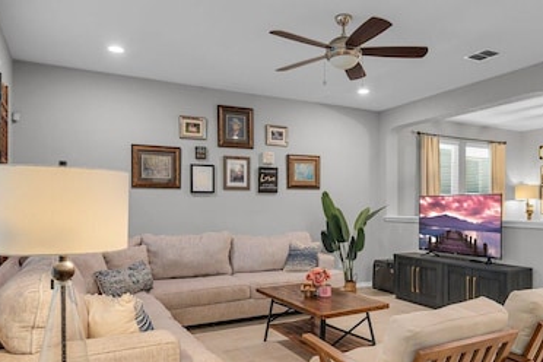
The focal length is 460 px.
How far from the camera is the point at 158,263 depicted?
4975 millimetres

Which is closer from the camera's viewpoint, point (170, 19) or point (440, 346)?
point (440, 346)

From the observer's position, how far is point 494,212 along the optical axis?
4886mm

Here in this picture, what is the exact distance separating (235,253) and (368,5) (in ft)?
10.3

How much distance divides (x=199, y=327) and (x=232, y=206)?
5.60 feet

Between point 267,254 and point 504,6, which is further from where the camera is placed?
point 267,254

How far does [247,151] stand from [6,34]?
108 inches

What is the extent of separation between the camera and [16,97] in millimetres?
5001

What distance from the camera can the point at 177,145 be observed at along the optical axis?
563cm

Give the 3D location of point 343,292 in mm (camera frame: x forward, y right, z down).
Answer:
(4120, 665, 1021)

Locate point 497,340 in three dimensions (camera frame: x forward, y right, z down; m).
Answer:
(1.72, 0.89, 0.63)

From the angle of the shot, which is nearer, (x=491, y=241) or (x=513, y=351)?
(x=513, y=351)

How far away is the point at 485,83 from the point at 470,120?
110 inches

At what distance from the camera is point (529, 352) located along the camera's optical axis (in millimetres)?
1908

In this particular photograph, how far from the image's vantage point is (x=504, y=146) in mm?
8281

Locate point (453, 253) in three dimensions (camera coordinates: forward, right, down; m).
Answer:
(5.38, 2.21, 0.88)

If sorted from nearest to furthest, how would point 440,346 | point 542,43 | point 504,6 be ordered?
point 440,346 < point 504,6 < point 542,43

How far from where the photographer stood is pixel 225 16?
3.68 m

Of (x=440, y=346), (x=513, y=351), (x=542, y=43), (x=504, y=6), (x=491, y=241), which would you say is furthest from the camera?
(x=491, y=241)

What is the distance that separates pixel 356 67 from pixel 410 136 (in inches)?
156

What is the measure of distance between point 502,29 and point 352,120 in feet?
10.4

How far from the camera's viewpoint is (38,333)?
2.03m

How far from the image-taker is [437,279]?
524 cm
